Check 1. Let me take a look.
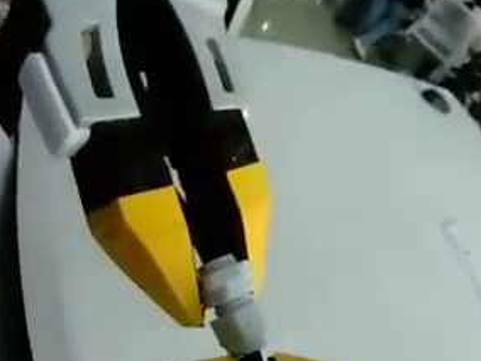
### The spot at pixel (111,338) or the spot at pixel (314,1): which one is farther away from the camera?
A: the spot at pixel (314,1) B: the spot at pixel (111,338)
A: the spot at pixel (314,1)

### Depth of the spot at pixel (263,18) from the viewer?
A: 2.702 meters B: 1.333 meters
A: 2.702 meters

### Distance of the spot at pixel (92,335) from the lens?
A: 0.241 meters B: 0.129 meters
A: 0.241 meters

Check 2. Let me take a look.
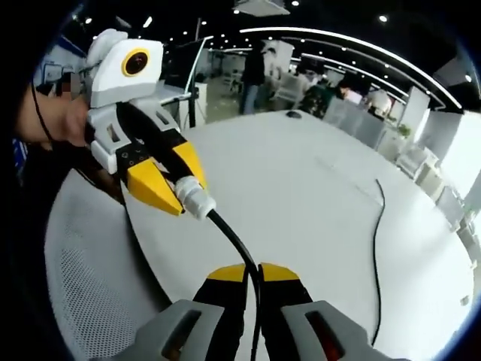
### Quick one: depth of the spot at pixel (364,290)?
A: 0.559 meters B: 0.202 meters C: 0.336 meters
B: 0.202 meters

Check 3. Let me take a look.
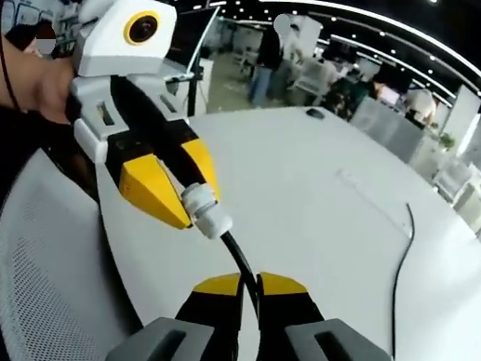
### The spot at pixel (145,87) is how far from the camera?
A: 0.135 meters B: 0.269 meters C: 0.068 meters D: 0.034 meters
A: 0.135 meters

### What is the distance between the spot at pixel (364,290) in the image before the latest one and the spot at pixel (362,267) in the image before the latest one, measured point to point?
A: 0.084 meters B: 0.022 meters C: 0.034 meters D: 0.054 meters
D: 0.054 meters

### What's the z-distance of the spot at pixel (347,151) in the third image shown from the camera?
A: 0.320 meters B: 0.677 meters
B: 0.677 meters

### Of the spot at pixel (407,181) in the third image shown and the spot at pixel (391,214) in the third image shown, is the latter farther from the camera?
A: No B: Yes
A: No

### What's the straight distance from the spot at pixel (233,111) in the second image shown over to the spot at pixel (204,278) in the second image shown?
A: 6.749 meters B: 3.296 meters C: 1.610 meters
B: 3.296 meters

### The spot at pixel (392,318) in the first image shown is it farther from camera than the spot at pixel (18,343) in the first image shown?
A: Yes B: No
A: Yes

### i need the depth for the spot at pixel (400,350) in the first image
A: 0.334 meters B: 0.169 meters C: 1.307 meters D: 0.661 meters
A: 0.334 meters

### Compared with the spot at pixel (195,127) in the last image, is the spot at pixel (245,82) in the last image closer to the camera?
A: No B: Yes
A: No

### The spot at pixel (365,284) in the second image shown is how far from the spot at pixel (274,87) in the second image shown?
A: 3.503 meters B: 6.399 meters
A: 3.503 meters

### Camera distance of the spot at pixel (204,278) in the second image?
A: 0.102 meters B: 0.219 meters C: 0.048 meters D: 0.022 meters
B: 0.219 meters

